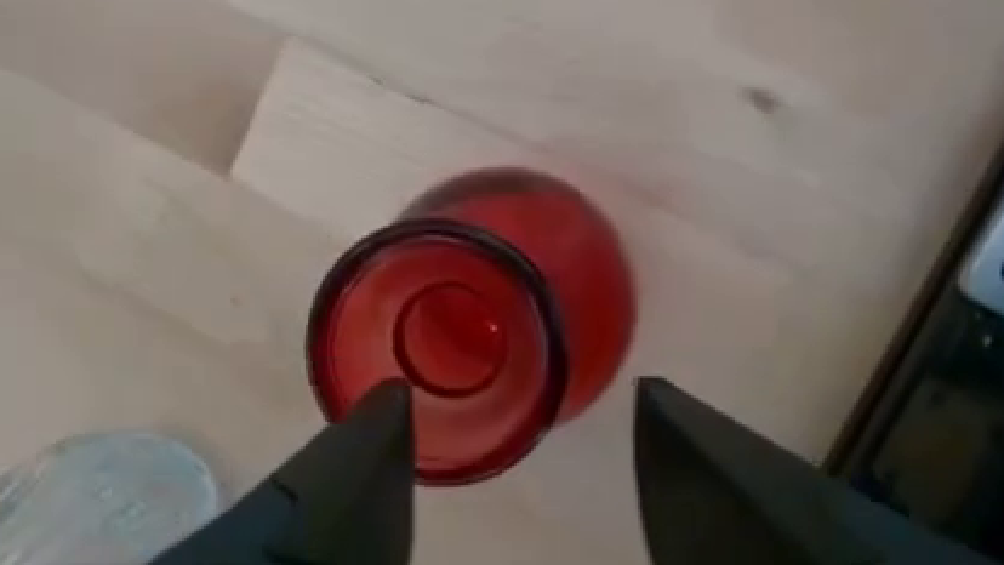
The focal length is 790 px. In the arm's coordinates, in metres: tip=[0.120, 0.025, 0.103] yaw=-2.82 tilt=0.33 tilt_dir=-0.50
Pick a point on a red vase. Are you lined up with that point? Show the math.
Red vase: at (469, 323)
Spot straight below the gripper: (551, 377)
Error right in the image ≈ -0.013 m
Error up in the image ≈ 0.008 m
Image right, in the arm's axes = (cos(yaw), sin(yaw)) = (cos(-2.82), sin(-2.82)) = (-0.949, -0.316)
Image up, in the arm's axes = (-sin(yaw), cos(yaw)) = (0.316, -0.949)
Move = error right · image right + error up · image up = -0.013 · (-0.949, -0.316) + 0.008 · (0.316, -0.949) = (0.015, -0.003) m
New position = tip + move = (0.120, 0.025) + (0.015, -0.003) = (0.135, 0.022) m
Distance to move = √(0.015² + (-0.003)²) = 0.015 m
Lined up (within 0.02 m)? 0.015 < 0.02, so yes
